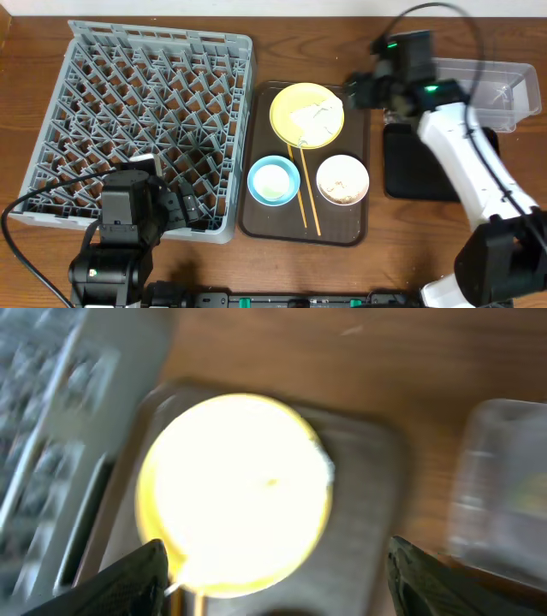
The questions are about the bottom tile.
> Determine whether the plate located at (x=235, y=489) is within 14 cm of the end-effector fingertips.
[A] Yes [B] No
[B] No
